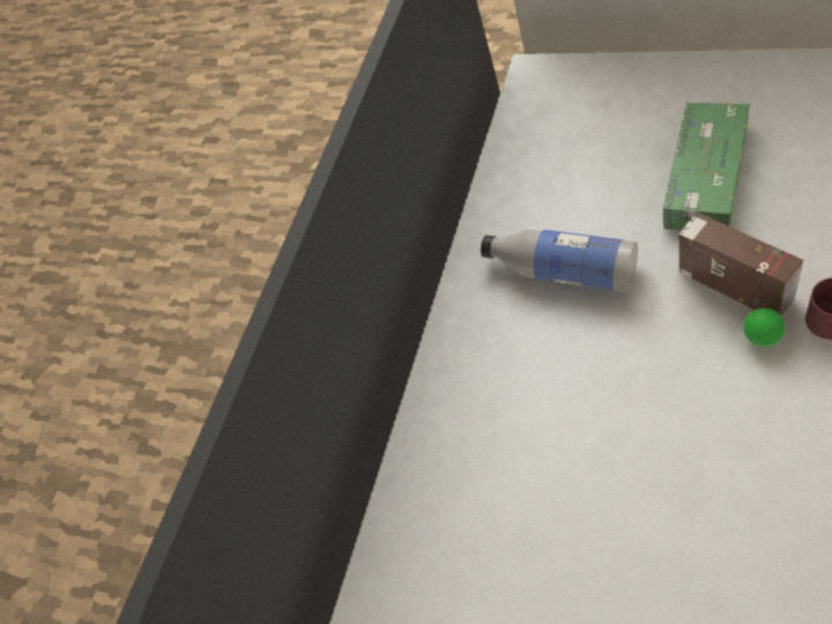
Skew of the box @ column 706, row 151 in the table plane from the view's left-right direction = 71 deg
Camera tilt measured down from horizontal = 55 deg
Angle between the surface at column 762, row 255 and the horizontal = 0 deg
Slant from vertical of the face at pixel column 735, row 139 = 90 deg
